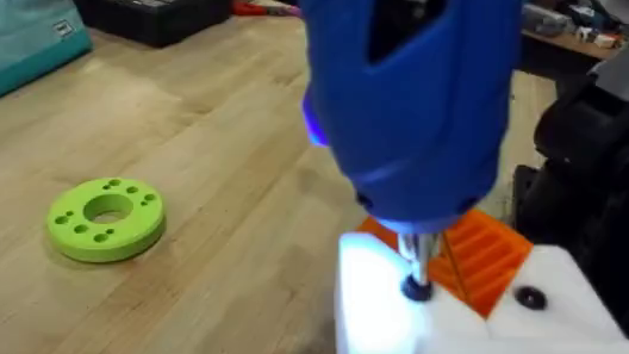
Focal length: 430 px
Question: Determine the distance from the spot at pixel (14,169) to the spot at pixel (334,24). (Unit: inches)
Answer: Approx. 16.6 in

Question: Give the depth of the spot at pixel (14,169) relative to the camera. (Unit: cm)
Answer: Approx. 41.4 cm

